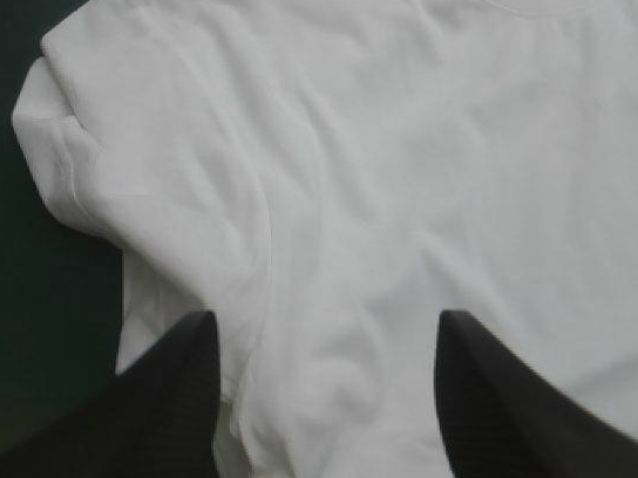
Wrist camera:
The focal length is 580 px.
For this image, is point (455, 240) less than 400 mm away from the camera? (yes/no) yes
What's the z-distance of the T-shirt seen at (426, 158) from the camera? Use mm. 298 mm
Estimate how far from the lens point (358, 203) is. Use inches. 11.3 in
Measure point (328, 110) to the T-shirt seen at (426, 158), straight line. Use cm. 5.6 cm
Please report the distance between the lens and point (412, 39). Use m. 0.313 m
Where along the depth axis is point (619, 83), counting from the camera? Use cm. 32.6 cm
